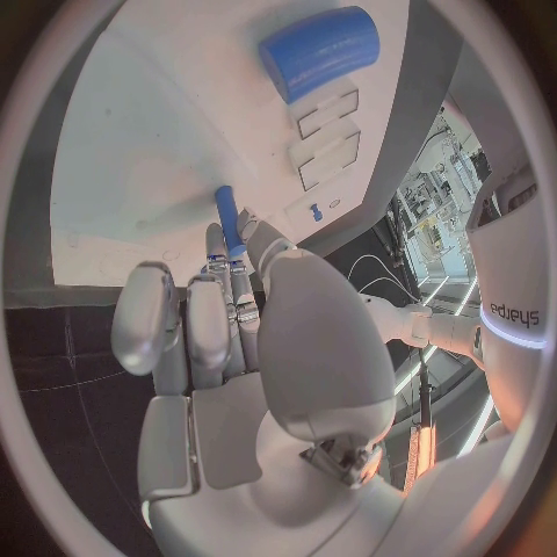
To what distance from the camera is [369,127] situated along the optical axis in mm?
126

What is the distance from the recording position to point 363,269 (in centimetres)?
70.3

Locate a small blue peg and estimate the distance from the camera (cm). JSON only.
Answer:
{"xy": [226, 219], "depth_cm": 12.4}

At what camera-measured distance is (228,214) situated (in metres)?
0.124

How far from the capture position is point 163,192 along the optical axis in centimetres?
10.5

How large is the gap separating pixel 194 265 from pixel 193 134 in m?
0.188

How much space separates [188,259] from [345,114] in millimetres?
242

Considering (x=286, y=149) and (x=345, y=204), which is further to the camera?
(x=345, y=204)

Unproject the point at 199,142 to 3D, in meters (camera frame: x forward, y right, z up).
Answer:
(0.088, -0.052, 0.077)

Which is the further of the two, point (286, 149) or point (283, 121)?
point (286, 149)

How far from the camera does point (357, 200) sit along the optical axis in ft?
0.990

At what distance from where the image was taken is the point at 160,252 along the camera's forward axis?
17.0cm

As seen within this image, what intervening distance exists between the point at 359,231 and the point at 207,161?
2.164ft

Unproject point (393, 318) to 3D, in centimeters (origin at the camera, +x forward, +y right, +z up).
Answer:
(37.2, 35.6, -9.5)

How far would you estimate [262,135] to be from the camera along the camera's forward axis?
0.349 ft

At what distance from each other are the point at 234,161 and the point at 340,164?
0.109m

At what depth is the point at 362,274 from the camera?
70.4 cm

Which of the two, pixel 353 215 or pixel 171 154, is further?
pixel 353 215
